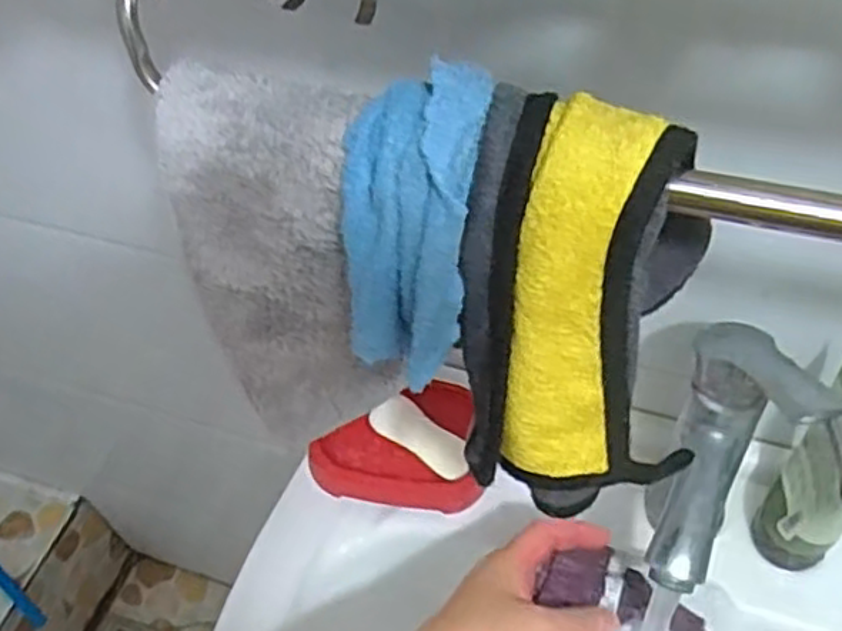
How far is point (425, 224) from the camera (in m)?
0.296
